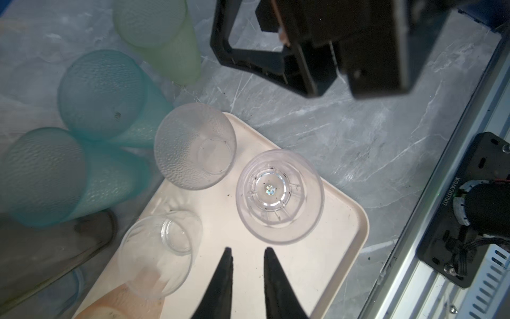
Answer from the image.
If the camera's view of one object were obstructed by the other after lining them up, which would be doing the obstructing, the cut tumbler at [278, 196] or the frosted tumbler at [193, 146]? The frosted tumbler
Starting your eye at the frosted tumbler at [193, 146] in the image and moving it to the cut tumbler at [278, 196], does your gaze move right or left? Right
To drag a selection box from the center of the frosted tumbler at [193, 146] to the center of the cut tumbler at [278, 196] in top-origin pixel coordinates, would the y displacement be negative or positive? Positive
